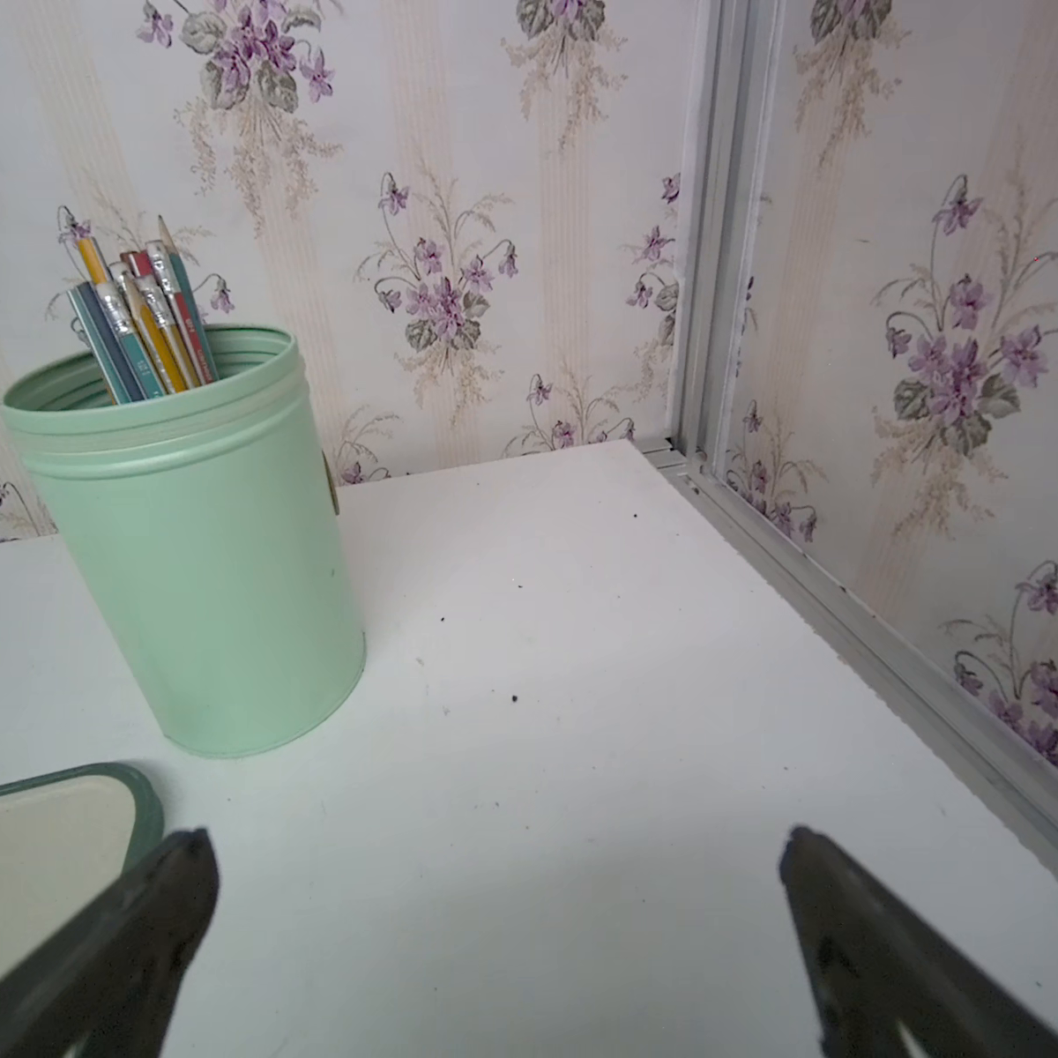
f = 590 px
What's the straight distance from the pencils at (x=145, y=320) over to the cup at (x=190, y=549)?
~0.087 metres
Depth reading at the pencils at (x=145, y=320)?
~0.232 metres
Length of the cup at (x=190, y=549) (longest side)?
~0.153 metres
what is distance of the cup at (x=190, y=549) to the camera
~0.223 metres
